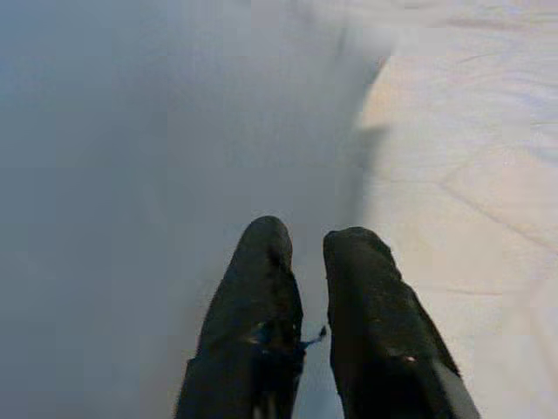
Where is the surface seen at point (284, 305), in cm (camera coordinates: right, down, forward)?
(0.1, 1.7, 6.2)

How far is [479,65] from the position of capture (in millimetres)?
396

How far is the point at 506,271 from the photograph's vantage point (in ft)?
0.733

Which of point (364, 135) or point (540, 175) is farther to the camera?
point (364, 135)

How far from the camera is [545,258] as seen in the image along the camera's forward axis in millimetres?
223

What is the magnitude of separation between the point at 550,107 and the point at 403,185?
15.9 centimetres

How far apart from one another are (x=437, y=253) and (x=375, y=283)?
200 mm

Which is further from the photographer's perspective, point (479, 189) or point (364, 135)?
point (364, 135)

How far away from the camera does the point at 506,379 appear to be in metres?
0.185

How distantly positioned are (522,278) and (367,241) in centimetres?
19.4

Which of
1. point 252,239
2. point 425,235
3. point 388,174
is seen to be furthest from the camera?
point 388,174

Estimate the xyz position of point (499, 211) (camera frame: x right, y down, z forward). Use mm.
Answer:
(160, 3, 254)

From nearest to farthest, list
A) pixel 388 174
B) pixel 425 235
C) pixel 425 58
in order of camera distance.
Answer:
pixel 425 235
pixel 388 174
pixel 425 58

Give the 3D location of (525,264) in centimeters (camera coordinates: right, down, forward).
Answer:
(15.7, 3.6, 22.3)

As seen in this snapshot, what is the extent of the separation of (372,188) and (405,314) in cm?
24.8

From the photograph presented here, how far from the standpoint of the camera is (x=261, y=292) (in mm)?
63

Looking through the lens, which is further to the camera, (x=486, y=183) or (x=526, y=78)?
(x=526, y=78)

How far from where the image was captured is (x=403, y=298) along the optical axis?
0.064m

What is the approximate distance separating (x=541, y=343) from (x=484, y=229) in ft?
0.264

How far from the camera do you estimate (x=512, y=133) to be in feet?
1.004

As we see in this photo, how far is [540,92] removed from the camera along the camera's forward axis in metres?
0.335

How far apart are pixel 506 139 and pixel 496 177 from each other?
5.1 centimetres

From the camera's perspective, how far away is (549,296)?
20.7cm
